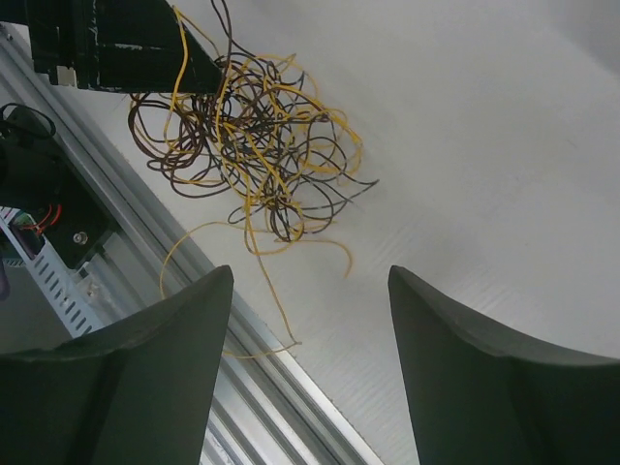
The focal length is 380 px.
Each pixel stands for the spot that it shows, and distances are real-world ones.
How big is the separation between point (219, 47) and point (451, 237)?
11.06 inches

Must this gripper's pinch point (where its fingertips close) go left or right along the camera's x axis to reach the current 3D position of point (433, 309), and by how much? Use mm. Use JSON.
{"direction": "right", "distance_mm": 34}

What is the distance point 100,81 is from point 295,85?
7.35 inches

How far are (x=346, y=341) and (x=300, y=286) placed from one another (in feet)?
0.196

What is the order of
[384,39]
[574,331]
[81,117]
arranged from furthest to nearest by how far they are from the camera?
1. [81,117]
2. [384,39]
3. [574,331]

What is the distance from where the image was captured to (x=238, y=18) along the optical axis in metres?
0.365

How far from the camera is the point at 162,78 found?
0.215 m

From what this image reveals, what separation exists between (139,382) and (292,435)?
0.282 meters

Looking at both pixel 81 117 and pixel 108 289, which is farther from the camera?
pixel 81 117

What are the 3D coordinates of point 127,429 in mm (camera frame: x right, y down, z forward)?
(-34, 36, 68)

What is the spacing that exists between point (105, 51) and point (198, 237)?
0.193 metres

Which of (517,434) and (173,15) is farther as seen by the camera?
(173,15)

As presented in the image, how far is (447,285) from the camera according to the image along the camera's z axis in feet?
0.969

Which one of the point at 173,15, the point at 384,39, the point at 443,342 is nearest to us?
the point at 443,342

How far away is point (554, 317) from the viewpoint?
0.900 feet

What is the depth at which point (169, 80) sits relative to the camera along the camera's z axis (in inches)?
8.58

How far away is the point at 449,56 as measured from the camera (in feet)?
1.020

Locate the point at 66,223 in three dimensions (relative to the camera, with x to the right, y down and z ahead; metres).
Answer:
(-0.253, -0.011, 0.389)

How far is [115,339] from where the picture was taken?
7.7 cm

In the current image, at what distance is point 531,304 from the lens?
27.9 cm

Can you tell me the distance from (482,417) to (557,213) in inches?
10.41

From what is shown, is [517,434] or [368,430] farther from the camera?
[368,430]

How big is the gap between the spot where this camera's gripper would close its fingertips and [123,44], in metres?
0.155

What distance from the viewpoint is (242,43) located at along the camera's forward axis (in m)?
0.361

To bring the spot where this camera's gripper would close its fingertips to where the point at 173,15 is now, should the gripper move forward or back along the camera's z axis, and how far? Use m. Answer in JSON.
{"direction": "forward", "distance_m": 0.059}

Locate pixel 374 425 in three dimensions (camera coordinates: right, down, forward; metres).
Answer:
(0.051, 0.153, 0.300)

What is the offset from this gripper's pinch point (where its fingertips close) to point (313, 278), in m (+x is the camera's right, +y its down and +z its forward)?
(0.004, 0.020, 0.174)
